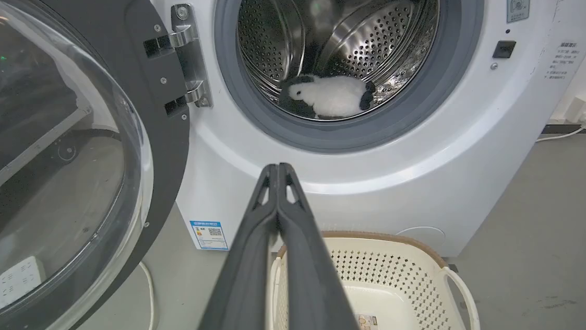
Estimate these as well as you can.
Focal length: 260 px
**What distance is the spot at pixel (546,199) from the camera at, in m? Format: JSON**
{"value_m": 0.758}

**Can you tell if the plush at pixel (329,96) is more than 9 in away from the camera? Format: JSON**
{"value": true}

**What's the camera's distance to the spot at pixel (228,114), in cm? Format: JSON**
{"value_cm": 39.8}

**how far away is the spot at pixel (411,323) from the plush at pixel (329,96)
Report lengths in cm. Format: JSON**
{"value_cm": 48.4}

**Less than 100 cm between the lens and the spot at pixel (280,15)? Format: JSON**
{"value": true}

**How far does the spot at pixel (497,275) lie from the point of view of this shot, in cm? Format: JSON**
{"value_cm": 59.7}

